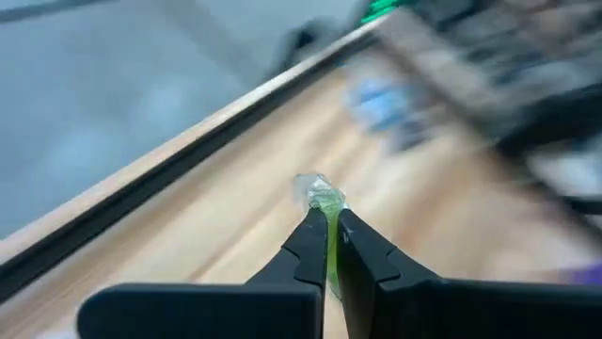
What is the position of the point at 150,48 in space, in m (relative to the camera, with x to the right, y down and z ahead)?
(-0.792, -0.640, 1.565)

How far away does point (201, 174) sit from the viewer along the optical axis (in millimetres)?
361

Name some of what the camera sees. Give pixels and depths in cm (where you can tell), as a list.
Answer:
- wrapper (328,216): 9.8 cm
- small green-and-clear wrapped candy (321,194)

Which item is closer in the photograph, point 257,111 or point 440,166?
point 257,111

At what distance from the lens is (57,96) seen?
4.105 feet

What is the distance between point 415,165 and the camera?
526mm

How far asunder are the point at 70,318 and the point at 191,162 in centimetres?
18.2

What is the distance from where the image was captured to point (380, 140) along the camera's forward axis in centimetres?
52.0

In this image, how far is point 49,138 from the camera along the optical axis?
1156 mm

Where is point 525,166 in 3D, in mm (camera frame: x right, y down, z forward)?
(454, -12, 615)

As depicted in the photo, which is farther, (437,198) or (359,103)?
(359,103)

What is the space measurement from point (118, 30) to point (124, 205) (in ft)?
5.397

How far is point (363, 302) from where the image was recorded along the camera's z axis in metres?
0.068

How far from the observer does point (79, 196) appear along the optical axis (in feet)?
0.975

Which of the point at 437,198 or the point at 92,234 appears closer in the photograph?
the point at 92,234

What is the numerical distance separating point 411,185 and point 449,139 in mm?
179

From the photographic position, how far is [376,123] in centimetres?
53.9

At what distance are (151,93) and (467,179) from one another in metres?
1.400
